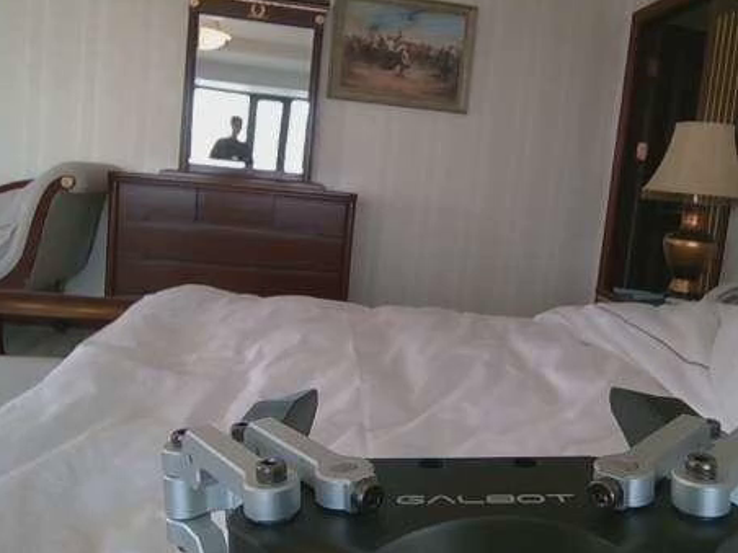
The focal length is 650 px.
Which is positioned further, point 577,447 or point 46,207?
point 46,207

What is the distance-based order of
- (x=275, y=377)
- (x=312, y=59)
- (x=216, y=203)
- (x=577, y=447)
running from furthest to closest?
(x=312, y=59), (x=216, y=203), (x=275, y=377), (x=577, y=447)

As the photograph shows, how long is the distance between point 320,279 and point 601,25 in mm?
2225

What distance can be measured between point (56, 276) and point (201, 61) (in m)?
1.299

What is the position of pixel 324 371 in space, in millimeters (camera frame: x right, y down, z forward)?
(-73, 158, 1102)

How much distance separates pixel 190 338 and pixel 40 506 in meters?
0.680

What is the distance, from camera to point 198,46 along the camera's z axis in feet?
11.182

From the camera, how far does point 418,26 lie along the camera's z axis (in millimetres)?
3524

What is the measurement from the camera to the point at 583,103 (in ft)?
12.075

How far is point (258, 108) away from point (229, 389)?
273.4 cm

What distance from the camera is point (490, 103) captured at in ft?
11.927

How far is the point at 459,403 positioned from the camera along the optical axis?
1.015 meters

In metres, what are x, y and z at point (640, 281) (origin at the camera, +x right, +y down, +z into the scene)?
(1.574, 0.029, 3.595)

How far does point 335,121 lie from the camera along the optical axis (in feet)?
11.731

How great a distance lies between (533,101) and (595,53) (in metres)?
0.480

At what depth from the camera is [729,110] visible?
2641mm

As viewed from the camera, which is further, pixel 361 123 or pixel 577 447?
pixel 361 123

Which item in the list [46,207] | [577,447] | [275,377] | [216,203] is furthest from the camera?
[216,203]

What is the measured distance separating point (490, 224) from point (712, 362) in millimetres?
2620

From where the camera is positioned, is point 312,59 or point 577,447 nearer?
point 577,447

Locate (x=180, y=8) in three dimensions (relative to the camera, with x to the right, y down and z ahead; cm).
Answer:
(-97.9, -140.3, 341.1)

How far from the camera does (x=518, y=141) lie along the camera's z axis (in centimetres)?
368.1

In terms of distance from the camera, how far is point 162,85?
3.466 metres
